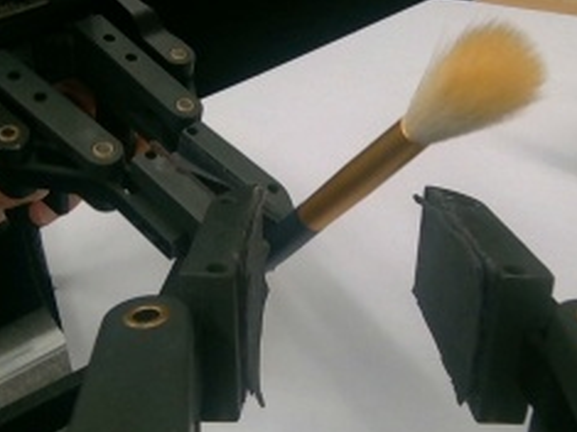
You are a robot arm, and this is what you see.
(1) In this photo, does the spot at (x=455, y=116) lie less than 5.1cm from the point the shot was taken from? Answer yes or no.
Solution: no
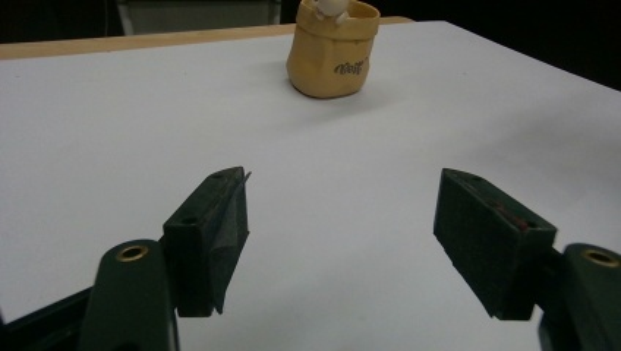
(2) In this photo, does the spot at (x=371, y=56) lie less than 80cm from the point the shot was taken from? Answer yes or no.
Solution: yes
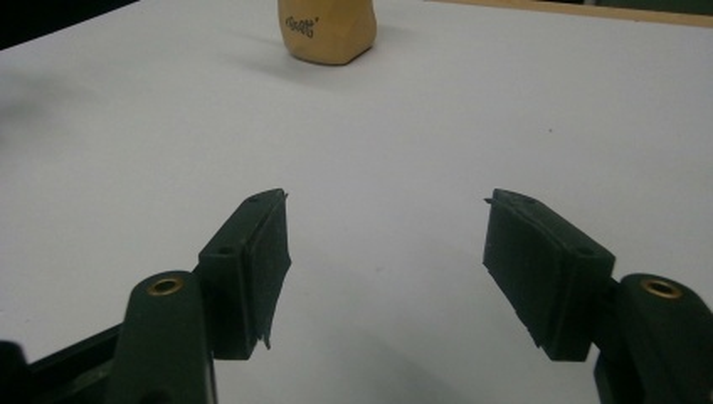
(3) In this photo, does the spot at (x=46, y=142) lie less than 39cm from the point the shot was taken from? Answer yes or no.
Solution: yes
